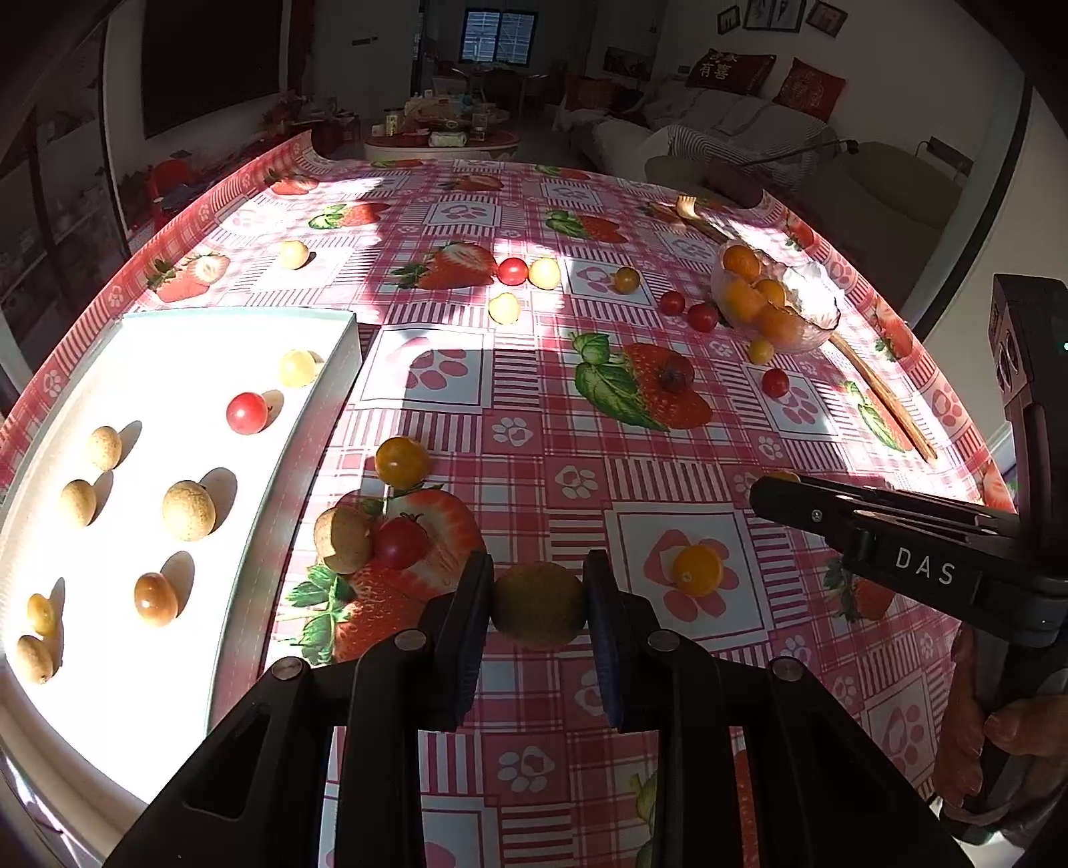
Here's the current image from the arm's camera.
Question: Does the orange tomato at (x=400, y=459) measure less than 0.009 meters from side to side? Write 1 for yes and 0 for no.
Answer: 0

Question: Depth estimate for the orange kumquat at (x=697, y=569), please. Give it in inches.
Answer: 6.2 inches from the camera.

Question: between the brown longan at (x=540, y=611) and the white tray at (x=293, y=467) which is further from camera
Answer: It's the white tray.

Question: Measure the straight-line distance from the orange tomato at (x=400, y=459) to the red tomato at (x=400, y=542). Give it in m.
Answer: roughly 0.036 meters

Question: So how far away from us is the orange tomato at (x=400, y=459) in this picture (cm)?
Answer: Around 16.2 centimeters.

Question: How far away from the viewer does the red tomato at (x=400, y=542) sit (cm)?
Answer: 14.2 centimeters.

